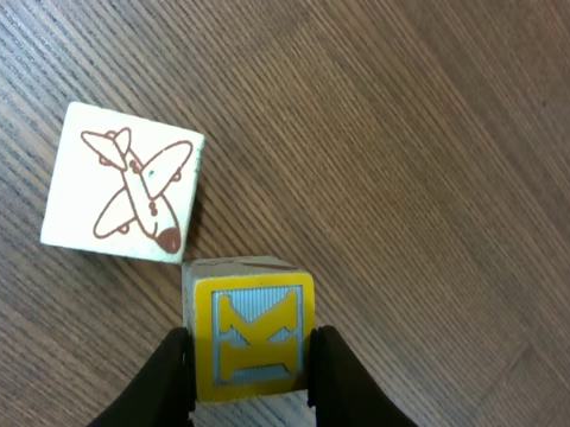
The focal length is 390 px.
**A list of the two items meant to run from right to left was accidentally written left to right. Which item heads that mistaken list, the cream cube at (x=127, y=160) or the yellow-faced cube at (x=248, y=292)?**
the cream cube

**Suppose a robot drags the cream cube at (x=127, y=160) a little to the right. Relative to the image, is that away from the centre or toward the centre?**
toward the centre

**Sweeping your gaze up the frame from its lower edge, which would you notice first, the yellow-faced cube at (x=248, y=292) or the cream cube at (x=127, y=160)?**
the yellow-faced cube

